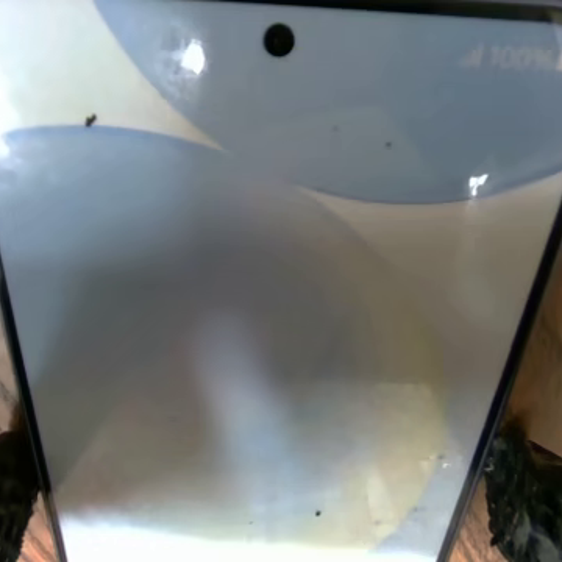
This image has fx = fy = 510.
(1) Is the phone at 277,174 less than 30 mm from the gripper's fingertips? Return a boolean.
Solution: False
